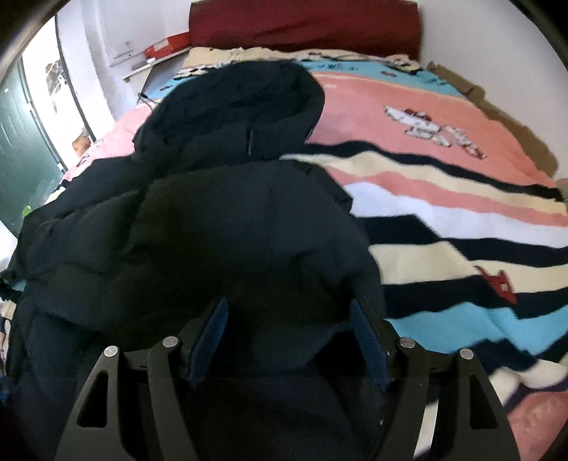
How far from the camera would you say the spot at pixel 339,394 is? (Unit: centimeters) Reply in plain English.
Approximately 10.4 centimetres.
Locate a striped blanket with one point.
461,220
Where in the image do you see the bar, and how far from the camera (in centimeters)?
The camera can't see the bar from here.
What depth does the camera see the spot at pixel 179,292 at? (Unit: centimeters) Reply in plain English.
That's 12.3 centimetres.
